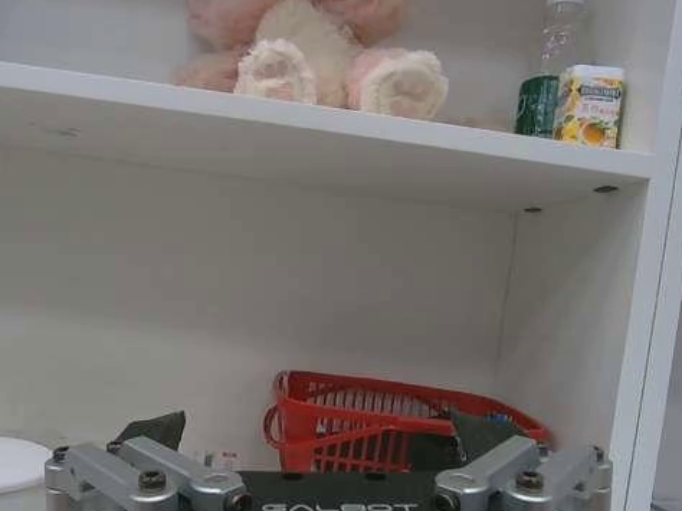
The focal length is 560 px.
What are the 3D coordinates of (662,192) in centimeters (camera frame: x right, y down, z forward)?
(23.8, -4.6, 44.2)

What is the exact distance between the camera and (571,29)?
1.814ft

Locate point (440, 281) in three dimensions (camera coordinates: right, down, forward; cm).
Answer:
(11.4, 3.1, 66.6)

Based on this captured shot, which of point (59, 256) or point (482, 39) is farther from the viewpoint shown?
point (482, 39)

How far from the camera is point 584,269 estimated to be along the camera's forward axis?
51.1cm

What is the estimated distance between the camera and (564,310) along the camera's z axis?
21.11 inches

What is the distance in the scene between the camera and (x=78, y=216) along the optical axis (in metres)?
0.62

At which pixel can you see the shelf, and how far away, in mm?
[271,130], 431 mm

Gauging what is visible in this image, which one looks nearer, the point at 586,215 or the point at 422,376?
the point at 586,215

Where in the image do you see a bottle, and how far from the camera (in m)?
(548, 66), 0.540 m

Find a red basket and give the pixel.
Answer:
[394,412]

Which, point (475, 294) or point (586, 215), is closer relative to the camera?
point (586, 215)

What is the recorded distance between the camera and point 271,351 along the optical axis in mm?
641

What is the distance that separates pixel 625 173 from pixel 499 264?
0.25 meters

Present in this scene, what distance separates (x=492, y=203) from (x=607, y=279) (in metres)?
0.18

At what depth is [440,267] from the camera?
66.6 cm

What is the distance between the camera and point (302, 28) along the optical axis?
1.799ft

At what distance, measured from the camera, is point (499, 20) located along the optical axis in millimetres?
686

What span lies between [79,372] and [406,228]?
0.41 metres

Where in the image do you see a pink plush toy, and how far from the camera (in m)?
(307,23), 0.551 m

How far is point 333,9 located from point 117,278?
1.211 feet
